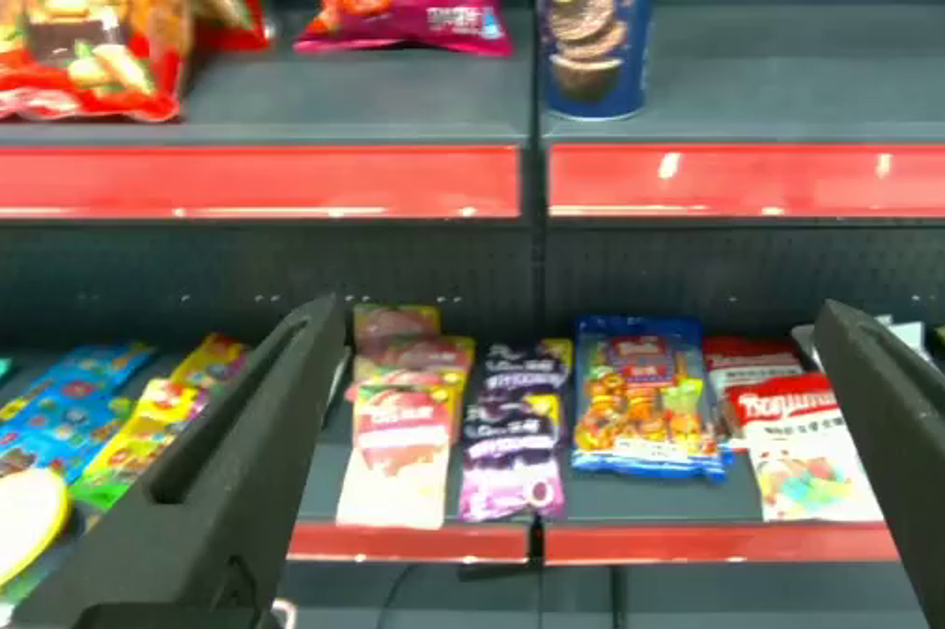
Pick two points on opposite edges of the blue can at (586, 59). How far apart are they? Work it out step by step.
Real size ≈ 5.4 cm
Opposite edges: (548, 59), (643, 59)
Size in the image = 643 − 548 = 95 px
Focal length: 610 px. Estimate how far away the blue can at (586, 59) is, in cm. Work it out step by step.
Depth = focal length × real size ÷ size in the image = 610 × 5.4 ÷ 95 = 34.7 cm
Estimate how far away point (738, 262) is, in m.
0.760
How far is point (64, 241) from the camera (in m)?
0.720
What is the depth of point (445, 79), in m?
0.410
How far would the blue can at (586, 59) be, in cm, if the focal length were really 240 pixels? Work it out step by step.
Depth = focal length × real size ÷ size in the image = 240 × 5.4 ÷ 95 = 13.6 cm
